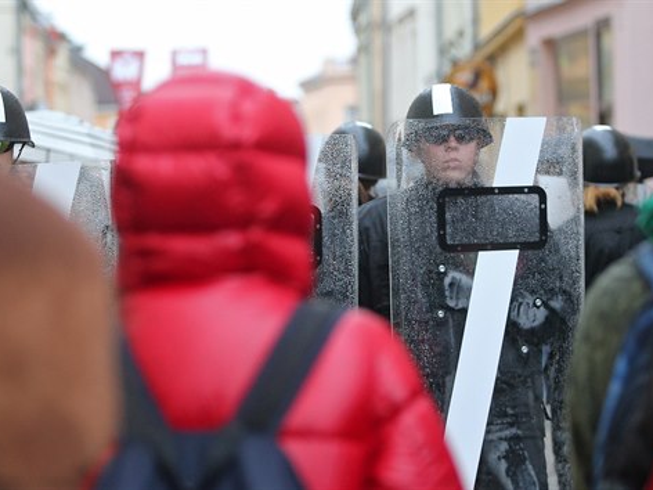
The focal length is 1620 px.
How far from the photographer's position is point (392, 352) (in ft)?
7.88

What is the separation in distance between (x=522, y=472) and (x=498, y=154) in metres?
0.99

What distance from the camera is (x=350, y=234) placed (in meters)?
5.30

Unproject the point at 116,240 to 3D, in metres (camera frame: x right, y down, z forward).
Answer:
(-0.72, -0.02, 5.55)

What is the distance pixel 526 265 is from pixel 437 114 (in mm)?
914

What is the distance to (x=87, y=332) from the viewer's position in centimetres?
206

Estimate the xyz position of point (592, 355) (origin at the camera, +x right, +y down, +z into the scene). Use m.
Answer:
(0.48, 0.20, 2.92)

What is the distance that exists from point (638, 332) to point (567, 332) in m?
2.27

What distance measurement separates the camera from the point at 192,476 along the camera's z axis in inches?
91.1

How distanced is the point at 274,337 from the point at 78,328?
386 mm

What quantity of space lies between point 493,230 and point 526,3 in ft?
59.3

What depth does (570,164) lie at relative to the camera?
5.07 m

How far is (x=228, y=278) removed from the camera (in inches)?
95.0

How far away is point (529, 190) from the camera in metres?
5.04

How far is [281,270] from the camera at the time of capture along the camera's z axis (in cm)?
244

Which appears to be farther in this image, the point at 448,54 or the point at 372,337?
the point at 448,54

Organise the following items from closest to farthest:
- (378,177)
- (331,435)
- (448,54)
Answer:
(331,435) → (378,177) → (448,54)

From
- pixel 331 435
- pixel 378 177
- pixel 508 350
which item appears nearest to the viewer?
pixel 331 435

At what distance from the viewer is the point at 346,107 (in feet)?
258

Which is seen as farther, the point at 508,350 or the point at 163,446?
the point at 508,350

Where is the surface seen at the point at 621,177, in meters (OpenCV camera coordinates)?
(1.21, -0.27, 6.60)

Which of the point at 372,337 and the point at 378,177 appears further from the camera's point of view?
the point at 378,177

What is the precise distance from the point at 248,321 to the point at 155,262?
0.57 ft
